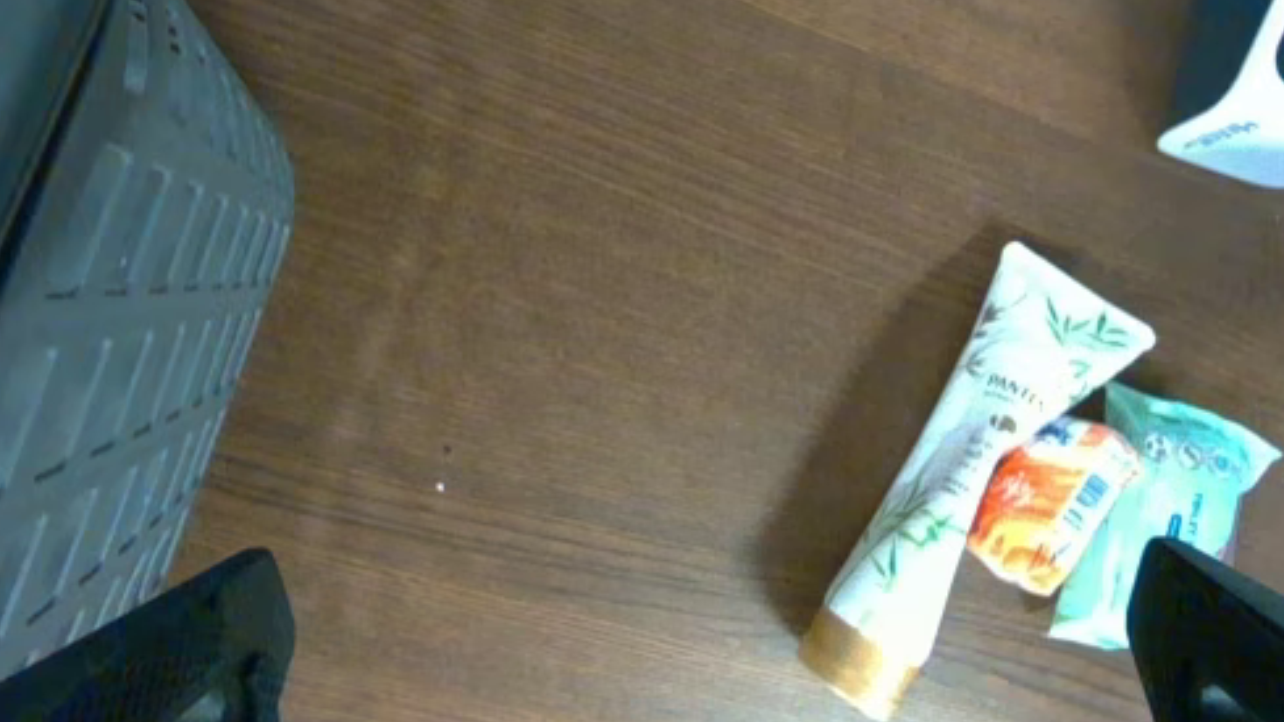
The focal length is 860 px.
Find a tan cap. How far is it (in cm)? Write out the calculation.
Pixel: (867, 678)
Endpoints: (806, 635), (898, 695)
Apparent span = √((898 - 806)² + (695 - 635)²) = 110 px
Actual span ≈ 4.4 cm
Depth = focal length × actual span / apparent span = 860 × 4.4 / 110 = 34.4 cm
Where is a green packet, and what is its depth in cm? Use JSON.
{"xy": [1206, 458], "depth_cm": 38.2}
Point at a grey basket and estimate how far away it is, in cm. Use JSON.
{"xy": [40, 515], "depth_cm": 16.5}
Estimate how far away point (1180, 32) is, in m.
0.44
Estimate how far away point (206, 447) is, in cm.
31.4
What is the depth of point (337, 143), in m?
0.35
